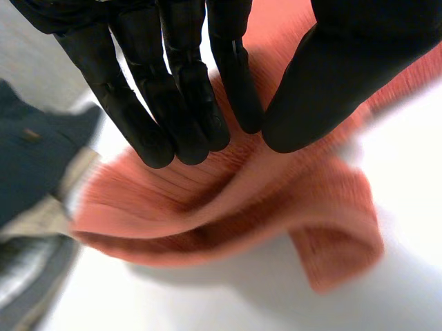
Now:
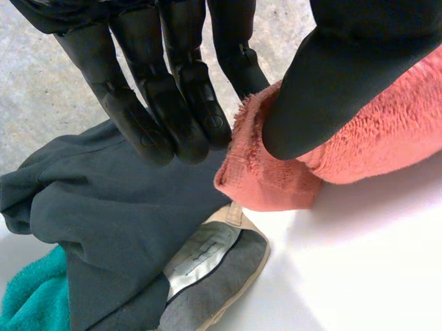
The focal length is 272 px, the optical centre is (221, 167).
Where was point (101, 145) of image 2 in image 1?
out of view
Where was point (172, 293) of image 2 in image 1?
out of view
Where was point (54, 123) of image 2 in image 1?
out of view
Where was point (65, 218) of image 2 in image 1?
out of view
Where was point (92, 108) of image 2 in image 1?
out of view
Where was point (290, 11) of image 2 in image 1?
out of view
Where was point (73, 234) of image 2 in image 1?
out of view
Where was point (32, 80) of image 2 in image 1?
out of view
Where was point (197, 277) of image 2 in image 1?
[6, 295]
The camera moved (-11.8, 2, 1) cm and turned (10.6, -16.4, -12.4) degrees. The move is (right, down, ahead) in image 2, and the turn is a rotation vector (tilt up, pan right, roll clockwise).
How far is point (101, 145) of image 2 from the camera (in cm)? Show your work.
Match in image 1: out of view, so can't triangulate
Estimated depth ≈ 32.5 cm
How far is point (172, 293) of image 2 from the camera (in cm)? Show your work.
Match in image 1: out of view, so can't triangulate
Estimated depth ≈ 23.3 cm
